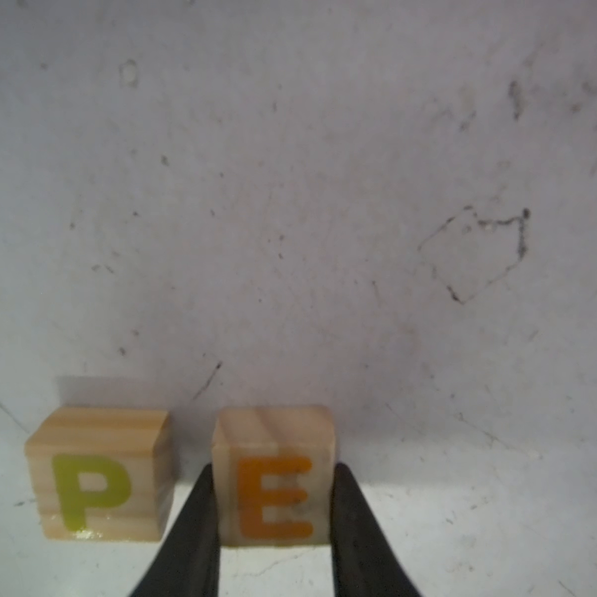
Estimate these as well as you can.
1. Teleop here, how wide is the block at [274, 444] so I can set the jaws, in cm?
2.9
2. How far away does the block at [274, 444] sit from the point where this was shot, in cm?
8.0
